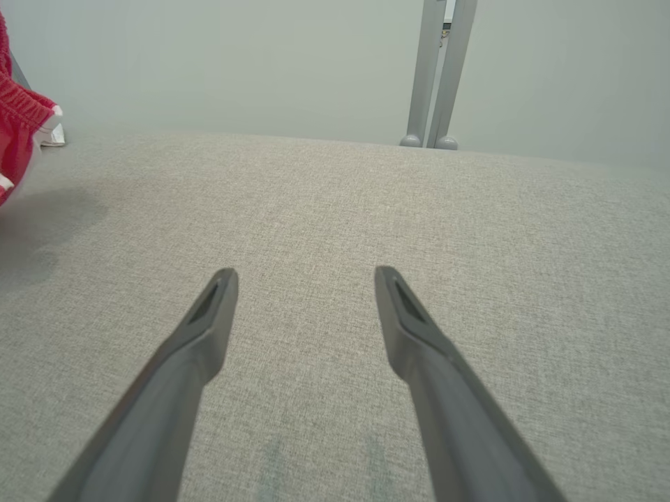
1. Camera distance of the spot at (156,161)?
376 mm
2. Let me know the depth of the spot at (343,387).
191 mm
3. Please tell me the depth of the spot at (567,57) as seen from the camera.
576 mm
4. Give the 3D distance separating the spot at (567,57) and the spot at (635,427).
600 mm
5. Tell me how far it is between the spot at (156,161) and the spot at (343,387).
332 mm
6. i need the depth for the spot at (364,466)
166 mm
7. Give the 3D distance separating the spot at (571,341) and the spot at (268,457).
184 mm
